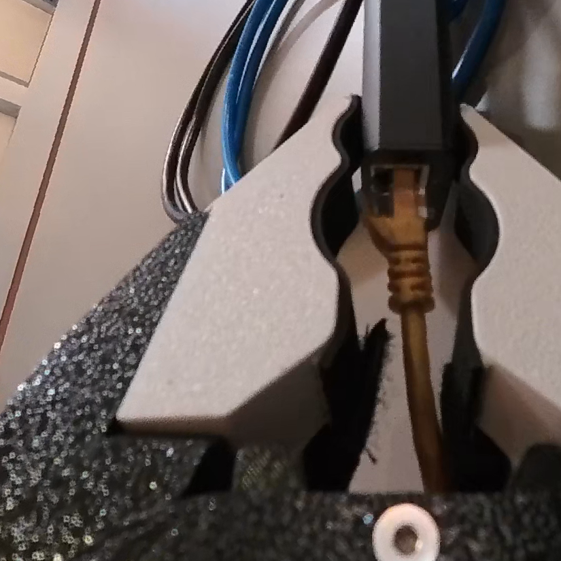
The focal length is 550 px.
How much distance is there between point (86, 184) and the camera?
0.417 m

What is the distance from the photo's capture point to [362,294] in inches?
6.89

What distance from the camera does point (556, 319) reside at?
0.071 meters

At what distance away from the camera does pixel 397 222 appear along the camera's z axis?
0.110m

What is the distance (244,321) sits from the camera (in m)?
0.080

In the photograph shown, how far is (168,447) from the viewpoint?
0.228 ft

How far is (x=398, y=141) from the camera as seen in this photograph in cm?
10.7

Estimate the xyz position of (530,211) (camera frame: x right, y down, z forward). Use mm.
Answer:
(42, -11, 86)

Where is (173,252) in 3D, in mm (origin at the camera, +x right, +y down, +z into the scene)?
(-16, -5, 91)

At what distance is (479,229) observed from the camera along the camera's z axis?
94 millimetres

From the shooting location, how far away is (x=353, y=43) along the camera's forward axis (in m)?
0.211
